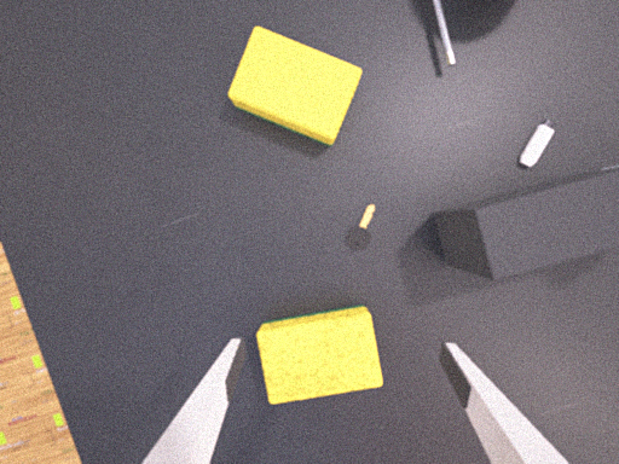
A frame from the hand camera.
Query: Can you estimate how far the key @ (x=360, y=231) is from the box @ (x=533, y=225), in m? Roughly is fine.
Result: approximately 0.12 meters
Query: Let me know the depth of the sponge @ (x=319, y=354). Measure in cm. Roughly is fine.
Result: approximately 25 centimeters
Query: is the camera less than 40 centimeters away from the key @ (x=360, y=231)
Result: yes
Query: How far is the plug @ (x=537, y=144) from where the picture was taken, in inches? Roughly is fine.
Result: approximately 10 inches
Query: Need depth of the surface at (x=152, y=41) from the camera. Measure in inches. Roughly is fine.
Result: approximately 11 inches
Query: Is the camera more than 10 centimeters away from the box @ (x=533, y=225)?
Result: yes
